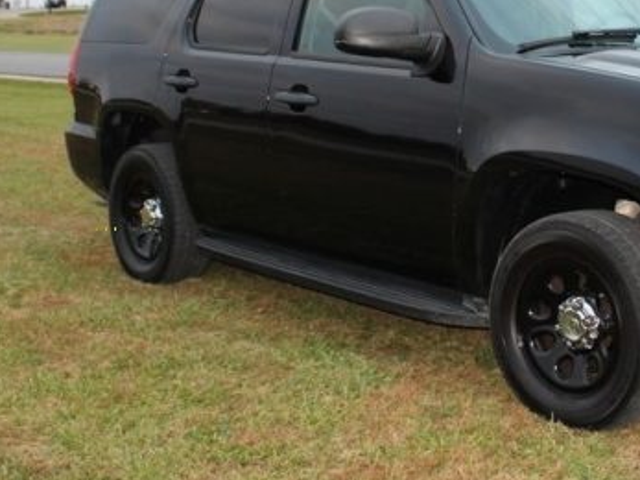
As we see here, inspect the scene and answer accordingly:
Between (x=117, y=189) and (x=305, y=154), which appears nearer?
(x=305, y=154)

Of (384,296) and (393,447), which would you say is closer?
(393,447)

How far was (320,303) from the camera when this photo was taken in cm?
606

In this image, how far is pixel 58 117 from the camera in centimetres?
1546

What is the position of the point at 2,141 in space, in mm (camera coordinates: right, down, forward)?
(-3226, -1029, 12878)

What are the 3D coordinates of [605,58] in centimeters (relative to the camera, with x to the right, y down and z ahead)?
(103, -66, 429)

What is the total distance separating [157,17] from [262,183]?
1332 millimetres

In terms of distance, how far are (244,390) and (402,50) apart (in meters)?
1.42

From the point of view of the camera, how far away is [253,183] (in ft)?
18.2

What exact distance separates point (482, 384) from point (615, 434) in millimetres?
754

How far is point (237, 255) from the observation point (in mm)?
5730

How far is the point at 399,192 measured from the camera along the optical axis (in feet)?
15.5

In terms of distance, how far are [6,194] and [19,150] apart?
266 centimetres

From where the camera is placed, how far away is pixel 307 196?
17.1ft

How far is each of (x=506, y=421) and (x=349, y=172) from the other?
1252mm

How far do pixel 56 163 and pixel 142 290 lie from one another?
5118mm

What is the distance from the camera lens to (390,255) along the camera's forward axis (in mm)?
4884

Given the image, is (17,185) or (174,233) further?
(17,185)

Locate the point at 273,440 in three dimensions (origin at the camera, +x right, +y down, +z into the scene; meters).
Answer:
(-0.15, 0.67, 4.21)

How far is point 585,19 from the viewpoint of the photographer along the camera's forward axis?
473cm

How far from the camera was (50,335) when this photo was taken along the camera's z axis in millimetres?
5586

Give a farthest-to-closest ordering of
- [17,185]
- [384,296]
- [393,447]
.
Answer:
1. [17,185]
2. [384,296]
3. [393,447]

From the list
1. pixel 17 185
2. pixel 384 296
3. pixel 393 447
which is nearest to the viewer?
pixel 393 447
